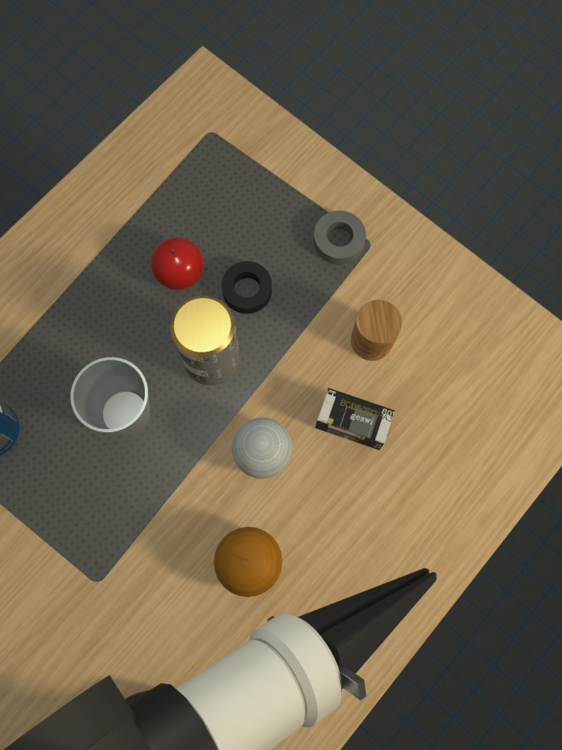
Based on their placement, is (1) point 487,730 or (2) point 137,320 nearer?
(2) point 137,320

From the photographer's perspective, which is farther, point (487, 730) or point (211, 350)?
point (487, 730)

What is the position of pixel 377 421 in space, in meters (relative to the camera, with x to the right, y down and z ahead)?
(0.105, 0.051, 0.867)

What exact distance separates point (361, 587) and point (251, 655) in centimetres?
38.2

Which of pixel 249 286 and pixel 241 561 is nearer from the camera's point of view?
pixel 241 561

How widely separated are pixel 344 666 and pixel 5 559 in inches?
19.35

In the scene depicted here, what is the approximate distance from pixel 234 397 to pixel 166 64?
1.103 m

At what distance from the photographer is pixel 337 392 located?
0.875 meters

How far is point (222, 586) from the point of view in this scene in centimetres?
86.3

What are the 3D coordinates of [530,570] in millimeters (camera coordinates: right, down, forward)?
(458, 358, 1465)

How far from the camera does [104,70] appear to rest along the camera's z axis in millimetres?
1737

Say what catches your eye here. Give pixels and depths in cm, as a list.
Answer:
- cylinder (375, 329): 86.8 cm
- ball (262, 447): 83.6 cm

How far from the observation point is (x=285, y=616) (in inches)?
20.75

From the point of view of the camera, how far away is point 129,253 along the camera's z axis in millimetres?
964

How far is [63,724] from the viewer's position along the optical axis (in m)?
0.418

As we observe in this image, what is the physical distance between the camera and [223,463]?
89.8cm

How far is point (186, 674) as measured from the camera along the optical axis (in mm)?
839

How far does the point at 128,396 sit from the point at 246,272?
7.88 inches
